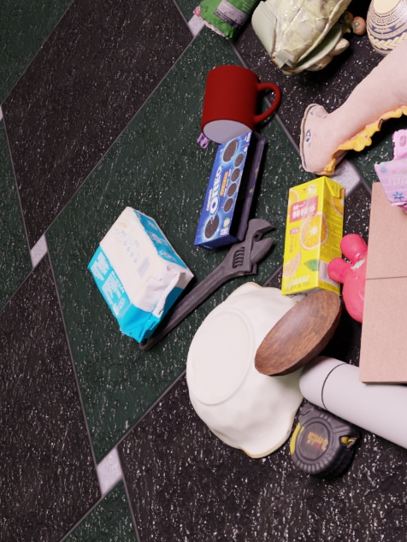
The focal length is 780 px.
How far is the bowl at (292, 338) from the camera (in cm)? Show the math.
Opposite edges: (339, 295), (261, 373)
True size ≈ 11.4 cm
Apparent size = √((339 - 261)² + (373 - 295)²) = 110 px
Depth = focal length × true size / apparent size = 780 × 11.4 / 110 = 80.8 cm
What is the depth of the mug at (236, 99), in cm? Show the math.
Opposite edges: (203, 102), (280, 102)
True size ≈ 10.4 cm
Apparent size = 280 - 203 = 77 px
Depth = focal length × true size / apparent size = 780 × 10.4 / 77 = 105.4 cm
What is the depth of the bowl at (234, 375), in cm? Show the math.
Opposite edges: (245, 282), (259, 457)
True size ≈ 20.1 cm
Apparent size = √((259 - 245)² + (457 - 282)²) = 176 px
Depth = focal length × true size / apparent size = 780 × 20.1 / 176 = 89.1 cm
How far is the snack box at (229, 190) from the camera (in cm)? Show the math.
Opposite edges: (244, 133), (216, 248)
True size ≈ 15.4 cm
Apparent size = √((244 - 216)² + (248 - 133)²) = 118 px
Depth = focal length × true size / apparent size = 780 × 15.4 / 118 = 101.8 cm
